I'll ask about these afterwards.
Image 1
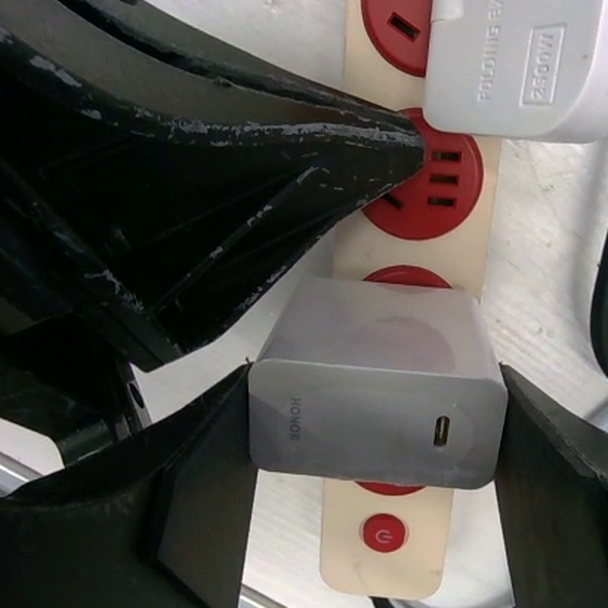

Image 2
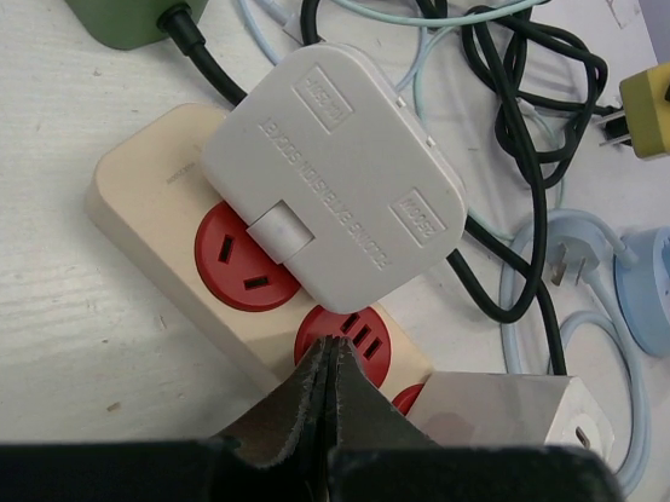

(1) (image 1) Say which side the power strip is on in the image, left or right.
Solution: right
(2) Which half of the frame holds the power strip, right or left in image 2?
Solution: left
